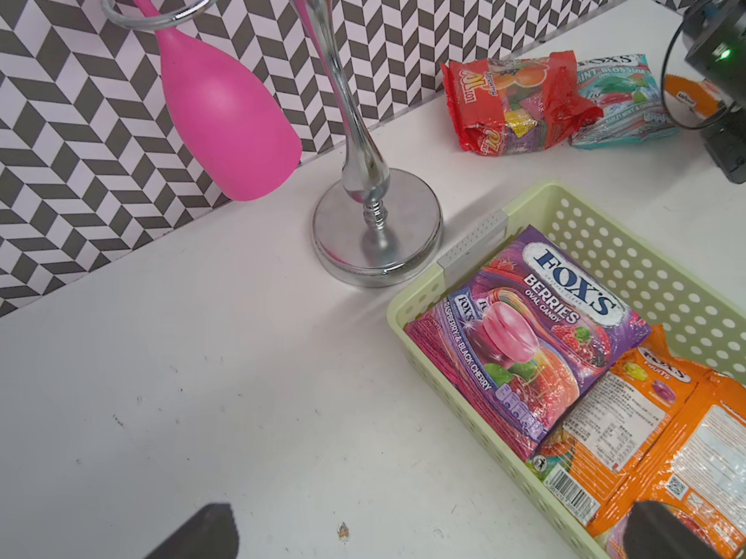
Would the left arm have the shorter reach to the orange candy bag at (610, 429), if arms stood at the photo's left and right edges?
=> no
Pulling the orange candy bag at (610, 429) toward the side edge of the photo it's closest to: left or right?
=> right
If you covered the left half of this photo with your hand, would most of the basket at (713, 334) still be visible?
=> yes
